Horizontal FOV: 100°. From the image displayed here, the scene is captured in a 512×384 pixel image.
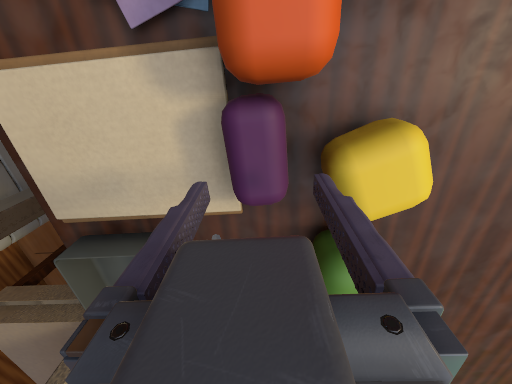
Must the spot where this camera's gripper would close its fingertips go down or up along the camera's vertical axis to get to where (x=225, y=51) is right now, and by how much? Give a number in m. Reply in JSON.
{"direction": "up", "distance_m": 0.096}

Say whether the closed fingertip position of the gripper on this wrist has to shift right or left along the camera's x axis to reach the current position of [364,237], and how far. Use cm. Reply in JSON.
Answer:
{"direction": "right", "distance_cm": 4.4}

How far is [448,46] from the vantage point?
203 mm

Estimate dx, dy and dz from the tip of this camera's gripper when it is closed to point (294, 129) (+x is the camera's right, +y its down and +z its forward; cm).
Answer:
(4.0, -6.6, 7.3)

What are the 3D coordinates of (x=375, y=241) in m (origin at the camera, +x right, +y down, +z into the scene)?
(0.050, 0.021, 0.091)

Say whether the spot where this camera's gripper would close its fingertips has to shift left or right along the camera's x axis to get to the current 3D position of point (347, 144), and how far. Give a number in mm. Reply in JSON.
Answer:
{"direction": "right", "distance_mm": 80}

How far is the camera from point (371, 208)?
204 mm

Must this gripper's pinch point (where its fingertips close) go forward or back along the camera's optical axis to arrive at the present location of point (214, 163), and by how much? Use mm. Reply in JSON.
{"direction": "forward", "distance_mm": 83}

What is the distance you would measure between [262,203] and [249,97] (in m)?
0.100

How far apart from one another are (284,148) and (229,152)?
5.1cm

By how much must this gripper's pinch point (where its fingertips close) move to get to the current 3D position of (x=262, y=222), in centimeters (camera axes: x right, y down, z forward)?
(0.6, 4.6, 13.1)

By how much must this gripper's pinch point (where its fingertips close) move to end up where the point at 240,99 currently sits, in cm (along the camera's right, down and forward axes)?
(-1.7, -7.6, 1.7)

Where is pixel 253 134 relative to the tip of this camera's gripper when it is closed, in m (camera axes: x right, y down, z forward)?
(-0.006, -0.046, 0.018)

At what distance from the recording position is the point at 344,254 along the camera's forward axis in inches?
4.08

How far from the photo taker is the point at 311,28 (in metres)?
0.136

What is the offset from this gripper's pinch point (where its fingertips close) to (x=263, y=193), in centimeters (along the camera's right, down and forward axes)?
(0.4, 0.5, 4.3)

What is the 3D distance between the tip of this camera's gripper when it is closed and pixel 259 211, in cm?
12.6

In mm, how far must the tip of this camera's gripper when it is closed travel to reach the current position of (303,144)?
108

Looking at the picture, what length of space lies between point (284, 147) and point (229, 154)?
0.169 ft

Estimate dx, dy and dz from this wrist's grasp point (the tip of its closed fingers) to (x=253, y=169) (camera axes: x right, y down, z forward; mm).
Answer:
(-6, -17, 32)
